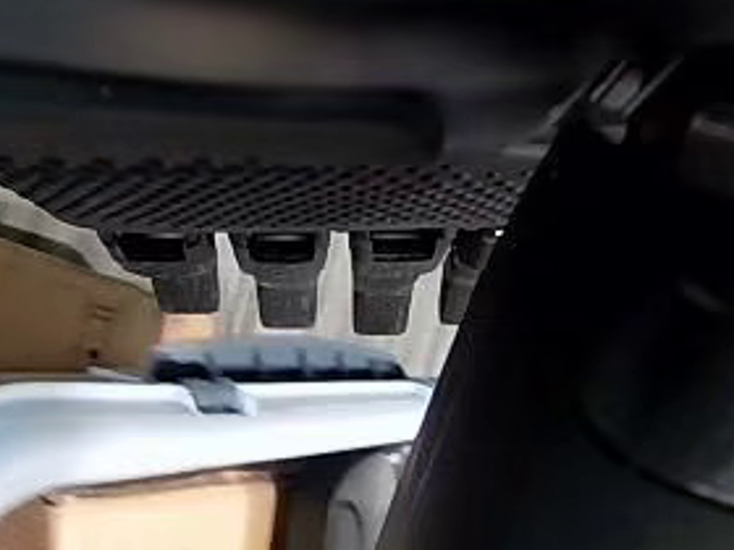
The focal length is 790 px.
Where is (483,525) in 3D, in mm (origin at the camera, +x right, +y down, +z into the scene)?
(11, 23, 71)

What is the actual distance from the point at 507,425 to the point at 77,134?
4.4 cm

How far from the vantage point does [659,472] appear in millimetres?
62

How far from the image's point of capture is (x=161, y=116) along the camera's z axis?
67mm

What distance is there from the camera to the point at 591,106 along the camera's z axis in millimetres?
65

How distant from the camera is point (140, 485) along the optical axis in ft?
1.255

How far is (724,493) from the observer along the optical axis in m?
0.061

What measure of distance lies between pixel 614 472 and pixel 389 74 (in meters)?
0.035

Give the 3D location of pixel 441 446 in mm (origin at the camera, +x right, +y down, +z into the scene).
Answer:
(7, 16, 75)

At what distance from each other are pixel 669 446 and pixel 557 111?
2.7 centimetres

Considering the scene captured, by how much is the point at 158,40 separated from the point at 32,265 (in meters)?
0.549

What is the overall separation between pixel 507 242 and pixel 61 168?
47 mm

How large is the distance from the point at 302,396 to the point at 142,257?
24.0cm

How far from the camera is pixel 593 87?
6.3 centimetres

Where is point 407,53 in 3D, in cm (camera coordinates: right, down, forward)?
(0.3, -1.5, 6.0)

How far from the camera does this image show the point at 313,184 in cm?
9.0

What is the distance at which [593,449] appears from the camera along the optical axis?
0.210ft

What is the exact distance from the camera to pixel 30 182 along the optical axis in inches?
3.45
